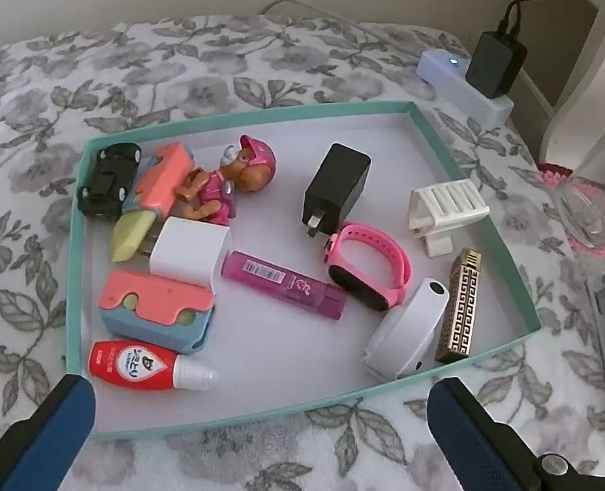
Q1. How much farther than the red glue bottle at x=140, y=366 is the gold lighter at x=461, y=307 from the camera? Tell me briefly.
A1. Around 4.0 cm, I think.

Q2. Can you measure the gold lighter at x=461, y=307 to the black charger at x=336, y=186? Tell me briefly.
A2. Around 11.4 cm.

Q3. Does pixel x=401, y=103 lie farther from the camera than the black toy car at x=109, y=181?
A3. Yes.

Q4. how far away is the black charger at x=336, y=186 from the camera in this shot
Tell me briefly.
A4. The depth is 26.5 cm.

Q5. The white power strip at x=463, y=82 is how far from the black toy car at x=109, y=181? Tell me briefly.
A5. Around 36.5 cm.

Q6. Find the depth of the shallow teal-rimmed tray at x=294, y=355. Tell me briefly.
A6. 23.7 cm from the camera.

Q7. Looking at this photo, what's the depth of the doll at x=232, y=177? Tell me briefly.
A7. I'd estimate 27.9 cm.

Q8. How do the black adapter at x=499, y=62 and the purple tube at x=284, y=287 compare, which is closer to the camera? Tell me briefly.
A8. the purple tube

